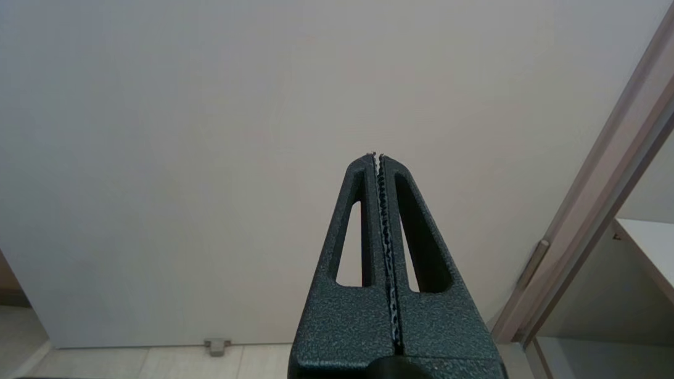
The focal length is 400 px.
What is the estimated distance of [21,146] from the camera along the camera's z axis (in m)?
0.537

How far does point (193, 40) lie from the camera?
0.466 metres

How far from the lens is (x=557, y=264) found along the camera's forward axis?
0.735 m

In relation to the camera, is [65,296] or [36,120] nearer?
[36,120]

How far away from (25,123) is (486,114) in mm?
621

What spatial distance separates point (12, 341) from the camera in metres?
0.781

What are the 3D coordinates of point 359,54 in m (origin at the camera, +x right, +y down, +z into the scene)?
(0.027, -0.167, 0.487)

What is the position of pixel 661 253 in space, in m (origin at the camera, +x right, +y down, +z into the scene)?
(0.486, 0.096, 0.582)

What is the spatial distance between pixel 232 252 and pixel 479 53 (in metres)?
0.496

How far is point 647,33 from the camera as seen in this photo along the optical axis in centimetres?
48.5

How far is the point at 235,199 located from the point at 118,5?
0.972ft

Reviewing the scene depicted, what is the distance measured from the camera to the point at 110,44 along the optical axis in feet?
1.523

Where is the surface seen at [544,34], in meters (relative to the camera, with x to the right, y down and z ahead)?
(0.256, -0.191, 0.481)

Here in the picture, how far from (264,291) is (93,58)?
18.88 inches

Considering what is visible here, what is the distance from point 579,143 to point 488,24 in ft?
0.799

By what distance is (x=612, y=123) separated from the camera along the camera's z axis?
1.829 ft

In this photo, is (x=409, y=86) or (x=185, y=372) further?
(x=185, y=372)

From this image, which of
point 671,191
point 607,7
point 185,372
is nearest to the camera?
point 607,7

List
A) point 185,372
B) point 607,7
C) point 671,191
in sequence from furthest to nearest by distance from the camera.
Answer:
point 185,372 → point 671,191 → point 607,7

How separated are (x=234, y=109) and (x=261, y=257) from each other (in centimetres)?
28.7

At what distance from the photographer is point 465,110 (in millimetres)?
540

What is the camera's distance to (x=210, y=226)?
644mm
